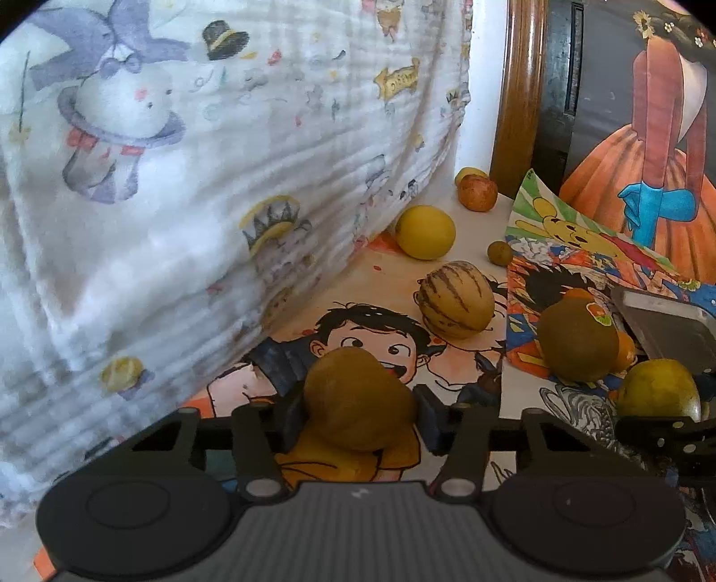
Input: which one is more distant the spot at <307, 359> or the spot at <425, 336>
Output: spot at <425, 336>
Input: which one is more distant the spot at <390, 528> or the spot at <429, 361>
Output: spot at <429, 361>
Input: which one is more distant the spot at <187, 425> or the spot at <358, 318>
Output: spot at <358, 318>
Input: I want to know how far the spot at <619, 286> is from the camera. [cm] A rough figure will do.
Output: 32
